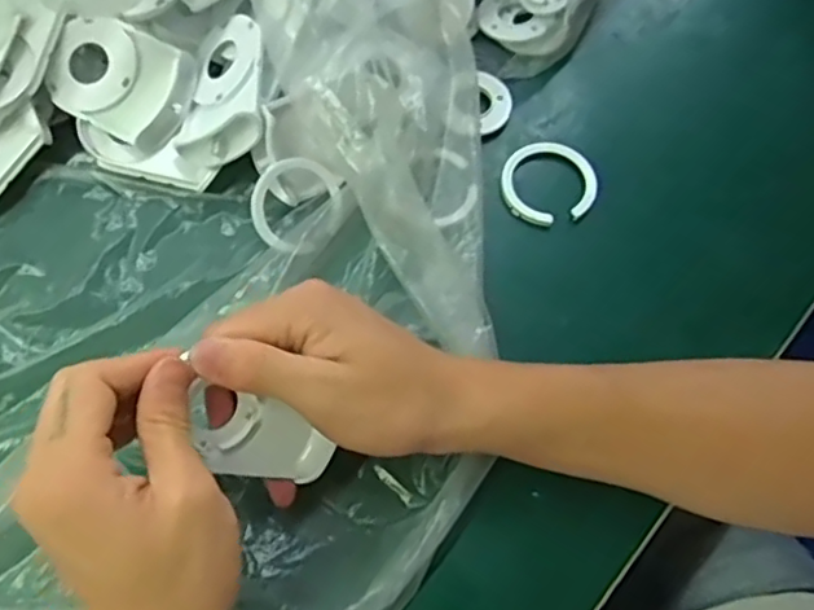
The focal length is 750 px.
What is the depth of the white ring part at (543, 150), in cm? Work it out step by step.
Endpoints: (500, 184), (599, 184)
Real size ≈ 5.5 cm
Apparent size = 599 − 500 = 99 px
Depth = focal length × real size / apparent size = 750 × 5.5 / 99 = 41.7 cm
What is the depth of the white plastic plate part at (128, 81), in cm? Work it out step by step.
Endpoints: (54, 51), (185, 112)
Real size ≈ 8.0 cm
Apparent size = √((185 − 54)² + (112 − 51)²) = 145 px
Depth = focal length × real size / apparent size = 750 × 8.0 / 145 = 41.4 cm
